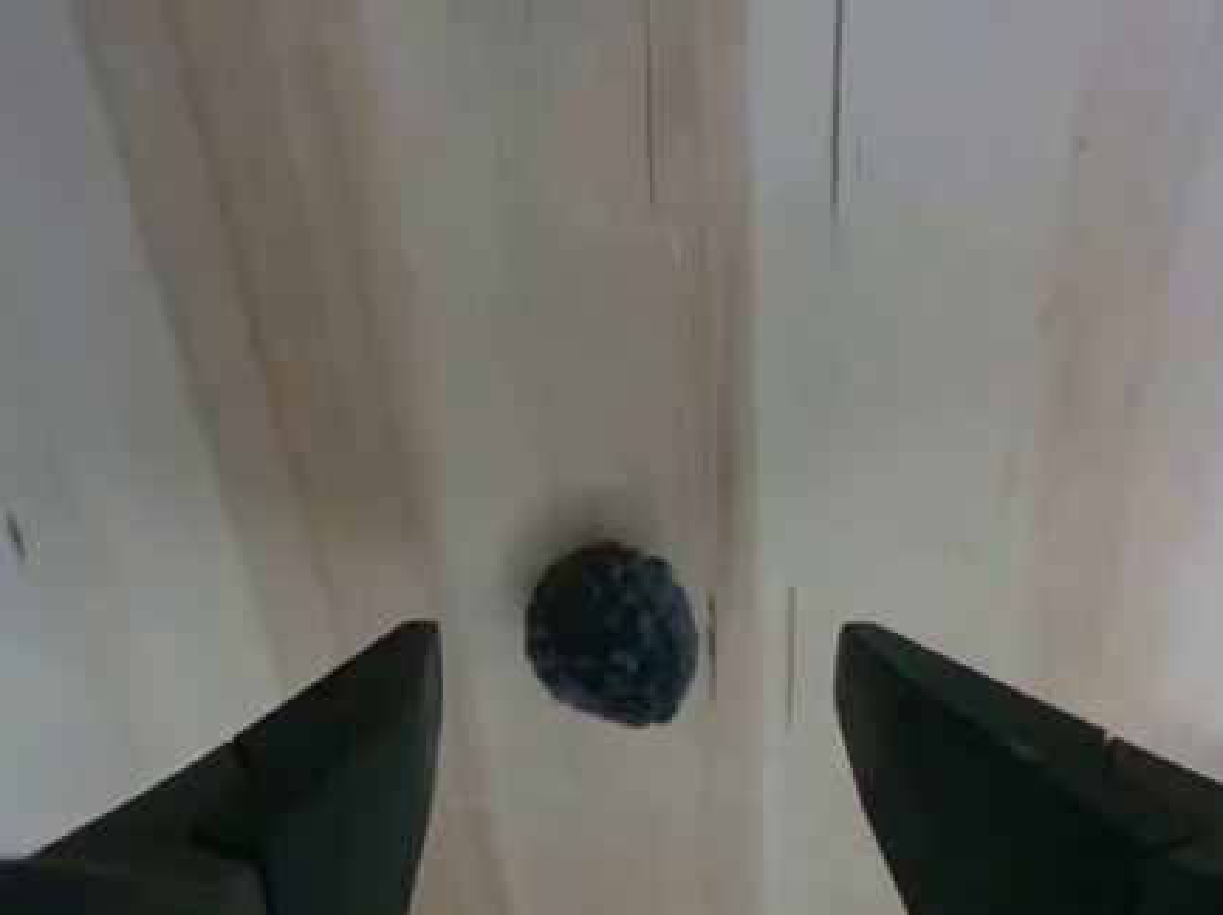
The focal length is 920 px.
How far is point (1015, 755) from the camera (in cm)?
7.1
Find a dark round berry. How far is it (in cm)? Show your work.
Pixel: (614, 634)
Opposite edges: (528, 603), (697, 659)
Size in the image = √((697 - 528)² + (659 - 603)²) = 178 px
True size ≈ 2.3 cm
Distance from the camera = focal length · true size / size in the image = 920 · 2.3 / 178 = 11.9 cm
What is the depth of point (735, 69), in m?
0.11
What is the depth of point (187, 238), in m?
0.11
